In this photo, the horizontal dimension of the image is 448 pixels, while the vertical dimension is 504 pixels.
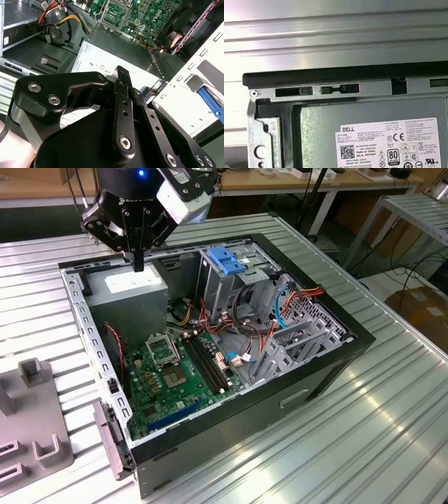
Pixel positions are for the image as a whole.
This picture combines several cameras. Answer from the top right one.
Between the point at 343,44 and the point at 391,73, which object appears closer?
the point at 391,73

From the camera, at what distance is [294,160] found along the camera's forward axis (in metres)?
0.210

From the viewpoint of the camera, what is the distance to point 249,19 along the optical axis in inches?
16.37

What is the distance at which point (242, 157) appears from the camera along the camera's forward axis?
382 millimetres

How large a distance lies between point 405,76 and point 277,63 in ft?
0.762

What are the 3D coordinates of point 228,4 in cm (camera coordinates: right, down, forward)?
(-14.2, -10.4, 42.3)

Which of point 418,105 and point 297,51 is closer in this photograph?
point 418,105

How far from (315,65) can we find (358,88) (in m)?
0.190

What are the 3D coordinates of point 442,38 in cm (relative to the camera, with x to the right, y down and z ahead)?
(14.2, -6.1, 37.7)

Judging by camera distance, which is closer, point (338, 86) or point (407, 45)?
point (338, 86)

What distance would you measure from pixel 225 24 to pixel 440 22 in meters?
0.287

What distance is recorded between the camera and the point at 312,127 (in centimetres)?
21.9

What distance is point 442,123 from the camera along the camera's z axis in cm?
20.7

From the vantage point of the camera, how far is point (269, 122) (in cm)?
21.1

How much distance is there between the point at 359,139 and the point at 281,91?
6.7cm

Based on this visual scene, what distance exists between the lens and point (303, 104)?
22.1cm

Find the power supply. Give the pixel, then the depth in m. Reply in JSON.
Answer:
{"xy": [374, 151], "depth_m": 0.211}

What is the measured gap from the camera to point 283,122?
21.3 cm
